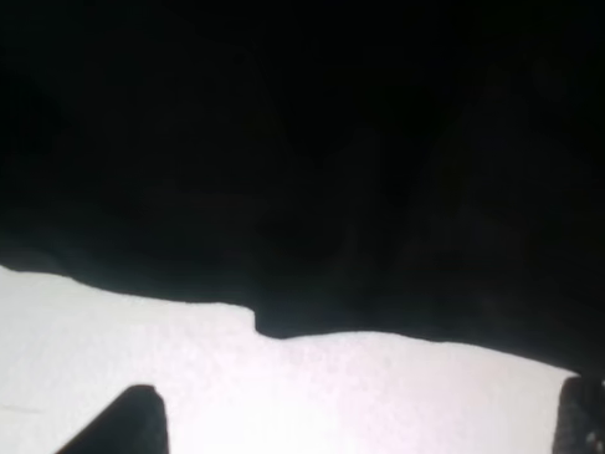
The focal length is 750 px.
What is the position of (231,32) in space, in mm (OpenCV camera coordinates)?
(-14, -39, 152)

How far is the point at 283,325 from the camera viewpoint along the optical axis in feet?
0.57

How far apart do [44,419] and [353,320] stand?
9.7 cm

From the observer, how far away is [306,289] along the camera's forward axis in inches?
6.71

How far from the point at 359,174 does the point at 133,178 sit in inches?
2.00

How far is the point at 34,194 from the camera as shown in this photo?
17.5cm

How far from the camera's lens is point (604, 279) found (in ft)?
0.52

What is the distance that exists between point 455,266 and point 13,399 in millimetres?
128

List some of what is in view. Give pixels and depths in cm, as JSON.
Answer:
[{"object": "bare table", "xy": [76, 338], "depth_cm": 19.9}, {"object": "T-shirt", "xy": [324, 113], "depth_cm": 15.4}]

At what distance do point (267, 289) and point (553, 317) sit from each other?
6.4 centimetres

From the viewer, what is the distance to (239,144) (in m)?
0.16

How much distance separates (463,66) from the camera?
0.14m

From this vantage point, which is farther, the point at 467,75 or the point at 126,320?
the point at 126,320

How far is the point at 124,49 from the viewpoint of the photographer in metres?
0.16

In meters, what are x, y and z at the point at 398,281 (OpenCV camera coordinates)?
(0.021, 0.012, 0.168)

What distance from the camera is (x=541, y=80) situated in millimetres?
144
